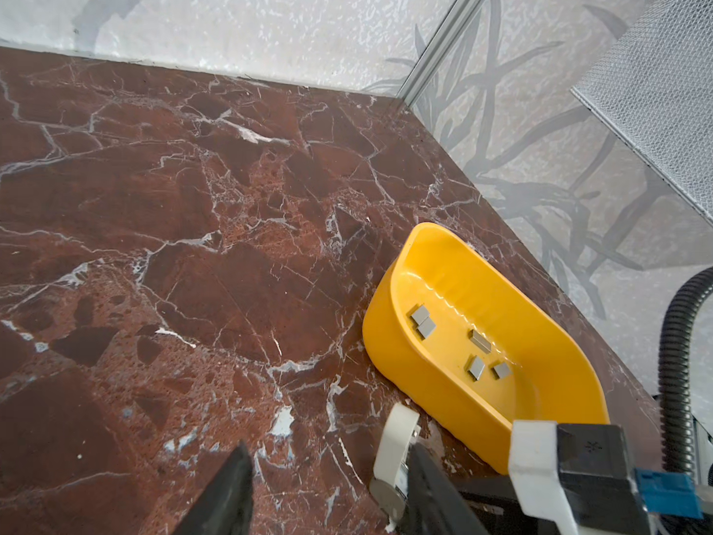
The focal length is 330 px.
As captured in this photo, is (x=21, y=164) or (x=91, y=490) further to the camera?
(x=21, y=164)

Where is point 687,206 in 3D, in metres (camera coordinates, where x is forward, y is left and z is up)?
(0.556, -0.506, 0.087)

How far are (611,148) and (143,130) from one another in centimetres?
69.3

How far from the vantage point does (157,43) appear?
37.0cm

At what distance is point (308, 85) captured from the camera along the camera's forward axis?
22.34 inches

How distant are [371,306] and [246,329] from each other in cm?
10.8

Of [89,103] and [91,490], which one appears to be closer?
[91,490]

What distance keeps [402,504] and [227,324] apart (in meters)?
0.17

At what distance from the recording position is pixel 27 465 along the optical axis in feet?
0.47

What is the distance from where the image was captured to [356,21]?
540 mm

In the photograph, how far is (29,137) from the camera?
0.23 meters

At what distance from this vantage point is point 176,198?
273mm

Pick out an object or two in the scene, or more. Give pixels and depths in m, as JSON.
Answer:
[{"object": "tub", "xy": [447, 268], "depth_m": 0.373}]

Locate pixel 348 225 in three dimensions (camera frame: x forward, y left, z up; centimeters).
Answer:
(38.2, 1.2, 4.5)

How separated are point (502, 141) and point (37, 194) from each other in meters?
0.72

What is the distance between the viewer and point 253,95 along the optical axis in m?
0.42

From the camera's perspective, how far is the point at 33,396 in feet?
0.52

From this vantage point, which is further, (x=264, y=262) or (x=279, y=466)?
(x=264, y=262)
